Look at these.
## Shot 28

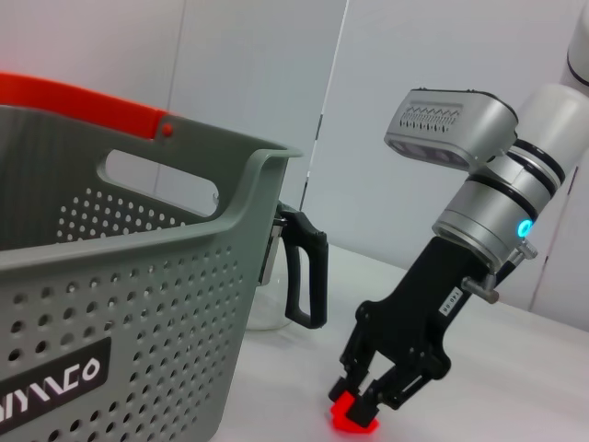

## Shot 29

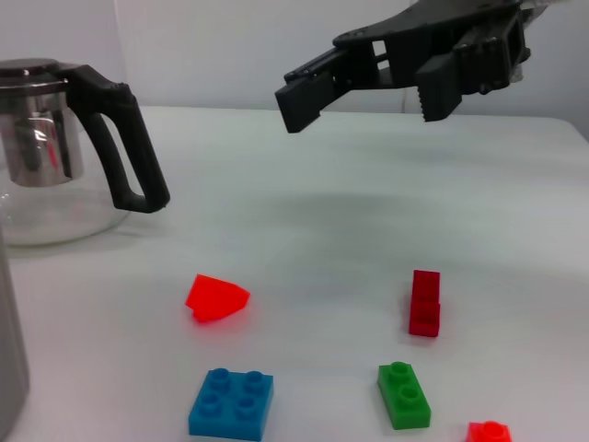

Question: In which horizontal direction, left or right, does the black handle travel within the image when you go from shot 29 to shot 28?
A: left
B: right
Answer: B

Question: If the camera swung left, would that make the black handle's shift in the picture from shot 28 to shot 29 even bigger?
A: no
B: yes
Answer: A

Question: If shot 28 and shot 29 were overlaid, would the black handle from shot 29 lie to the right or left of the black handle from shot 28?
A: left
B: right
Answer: A

